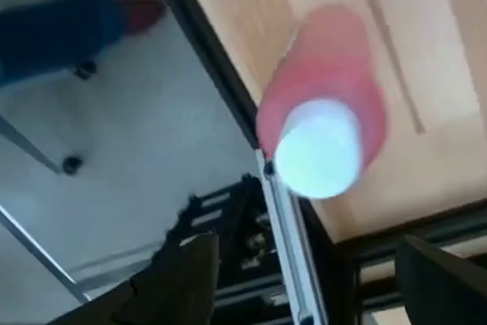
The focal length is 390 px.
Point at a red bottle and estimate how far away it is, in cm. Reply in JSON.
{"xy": [320, 118], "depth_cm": 12.0}
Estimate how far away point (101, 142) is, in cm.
126.7
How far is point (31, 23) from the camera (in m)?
0.777
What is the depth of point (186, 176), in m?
1.281
